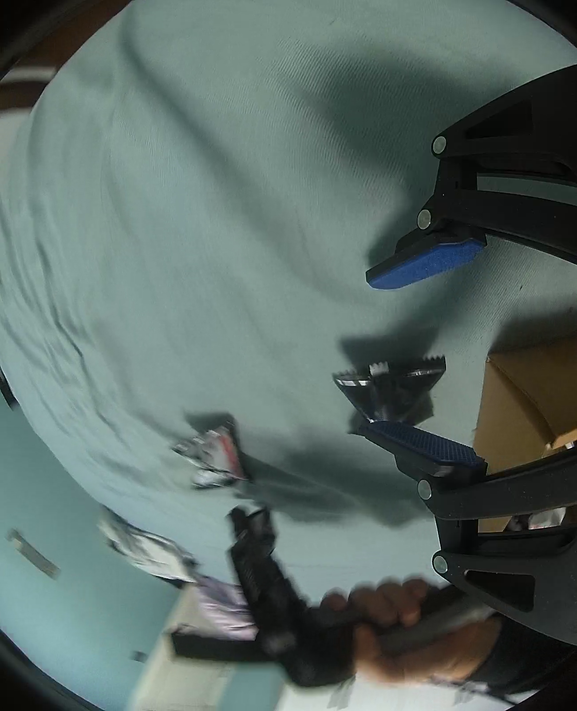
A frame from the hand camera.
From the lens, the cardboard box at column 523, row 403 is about 91 mm away.
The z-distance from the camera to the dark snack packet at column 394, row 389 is 138 mm.
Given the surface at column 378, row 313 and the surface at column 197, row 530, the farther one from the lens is the surface at column 197, row 530.
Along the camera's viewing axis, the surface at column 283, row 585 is 182 mm out.
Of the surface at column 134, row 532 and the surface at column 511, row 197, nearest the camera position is the surface at column 511, row 197.
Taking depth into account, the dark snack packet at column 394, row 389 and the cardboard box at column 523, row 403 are 69 mm apart.
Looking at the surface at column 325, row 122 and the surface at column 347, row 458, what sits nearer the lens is the surface at column 325, row 122.
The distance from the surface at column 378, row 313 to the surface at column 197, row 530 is 432 mm.
